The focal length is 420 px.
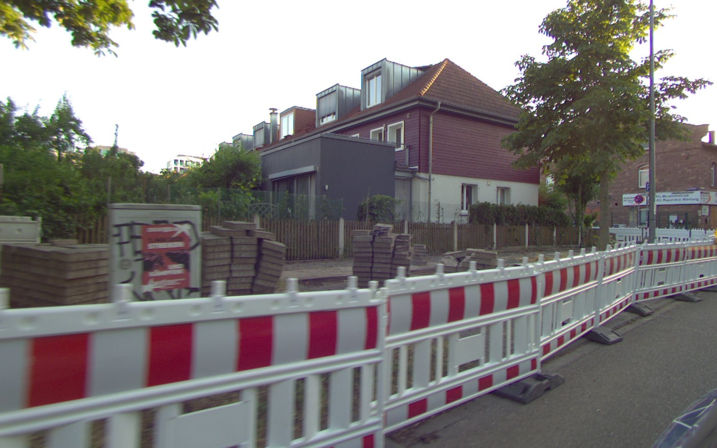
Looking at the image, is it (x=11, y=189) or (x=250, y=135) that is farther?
(x=250, y=135)

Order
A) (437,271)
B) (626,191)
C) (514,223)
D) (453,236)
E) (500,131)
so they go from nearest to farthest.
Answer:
(437,271) < (453,236) < (514,223) < (500,131) < (626,191)

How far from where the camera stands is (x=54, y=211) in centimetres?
751

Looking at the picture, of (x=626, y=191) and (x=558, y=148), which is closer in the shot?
(x=558, y=148)

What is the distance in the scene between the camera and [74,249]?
4042 mm

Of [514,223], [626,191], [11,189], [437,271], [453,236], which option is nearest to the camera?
[437,271]

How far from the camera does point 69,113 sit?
686 inches

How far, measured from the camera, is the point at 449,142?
18.0 m

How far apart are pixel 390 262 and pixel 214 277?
9.35 feet

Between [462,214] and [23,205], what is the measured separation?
1562cm

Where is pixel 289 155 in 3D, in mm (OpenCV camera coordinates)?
(-2821, -2710, 17026)

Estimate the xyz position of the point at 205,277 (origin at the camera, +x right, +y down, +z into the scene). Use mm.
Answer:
(-1877, 637, 5111)

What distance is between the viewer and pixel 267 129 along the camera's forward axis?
32.6 m

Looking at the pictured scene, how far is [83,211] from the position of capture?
7.86 metres

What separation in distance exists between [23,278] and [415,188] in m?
14.6

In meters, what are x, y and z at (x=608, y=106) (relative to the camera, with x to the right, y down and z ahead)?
(5.90, -2.68, 9.83)

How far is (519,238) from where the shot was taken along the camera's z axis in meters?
18.2

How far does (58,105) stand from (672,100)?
74.0 ft

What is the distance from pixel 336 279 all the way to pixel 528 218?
43.1 feet

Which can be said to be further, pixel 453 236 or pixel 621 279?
pixel 453 236

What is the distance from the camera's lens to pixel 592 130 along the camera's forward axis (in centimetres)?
1054

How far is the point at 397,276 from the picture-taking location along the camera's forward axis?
6843 millimetres

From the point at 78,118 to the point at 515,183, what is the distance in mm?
20568
